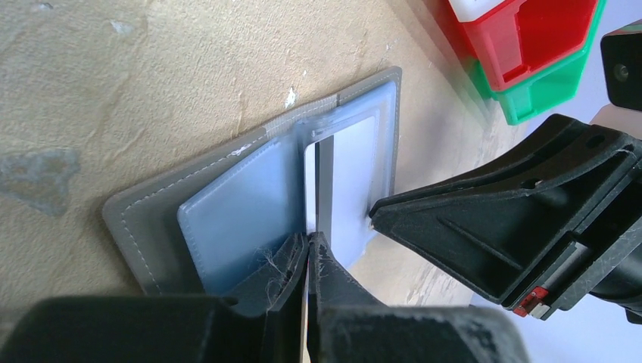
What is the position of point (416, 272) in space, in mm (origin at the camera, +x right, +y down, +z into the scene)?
(94, 91, 335)

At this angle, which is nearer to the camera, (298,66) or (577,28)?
(298,66)

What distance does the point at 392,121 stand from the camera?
194 millimetres

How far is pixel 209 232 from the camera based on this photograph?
10.9cm

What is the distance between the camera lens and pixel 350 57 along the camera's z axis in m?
0.156

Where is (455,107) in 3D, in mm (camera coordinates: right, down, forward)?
(117, -69, 292)

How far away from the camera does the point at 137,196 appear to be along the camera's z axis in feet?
0.301

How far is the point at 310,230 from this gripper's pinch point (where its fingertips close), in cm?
0.5

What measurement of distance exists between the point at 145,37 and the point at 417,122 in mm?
190

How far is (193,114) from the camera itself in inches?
4.00

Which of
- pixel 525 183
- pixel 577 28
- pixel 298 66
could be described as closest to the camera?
pixel 298 66

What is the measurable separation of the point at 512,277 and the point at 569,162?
63 mm

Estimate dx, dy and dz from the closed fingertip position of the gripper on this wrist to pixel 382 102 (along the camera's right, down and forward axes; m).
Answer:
(0.039, -0.070, 0.029)

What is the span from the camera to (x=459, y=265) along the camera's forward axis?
0.587ft

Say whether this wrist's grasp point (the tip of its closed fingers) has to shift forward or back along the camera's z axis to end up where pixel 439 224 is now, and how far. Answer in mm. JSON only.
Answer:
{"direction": "forward", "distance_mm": 25}

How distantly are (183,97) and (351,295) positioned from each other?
0.075 meters

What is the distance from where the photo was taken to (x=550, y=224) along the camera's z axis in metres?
0.158

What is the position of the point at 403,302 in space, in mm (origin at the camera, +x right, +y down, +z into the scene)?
(77, 117, 324)

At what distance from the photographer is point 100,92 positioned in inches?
3.18

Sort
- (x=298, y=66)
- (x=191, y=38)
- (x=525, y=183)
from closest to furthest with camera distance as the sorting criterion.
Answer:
(x=191, y=38), (x=298, y=66), (x=525, y=183)

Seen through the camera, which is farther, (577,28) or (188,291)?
(577,28)

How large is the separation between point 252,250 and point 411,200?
10.0cm

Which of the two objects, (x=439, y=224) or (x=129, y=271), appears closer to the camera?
(x=129, y=271)

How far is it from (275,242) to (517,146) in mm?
149

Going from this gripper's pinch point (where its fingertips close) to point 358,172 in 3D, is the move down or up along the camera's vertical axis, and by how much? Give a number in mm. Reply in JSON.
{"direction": "up", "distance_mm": 32}

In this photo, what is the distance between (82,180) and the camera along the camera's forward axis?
0.272 ft

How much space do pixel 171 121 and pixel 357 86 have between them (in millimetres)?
96
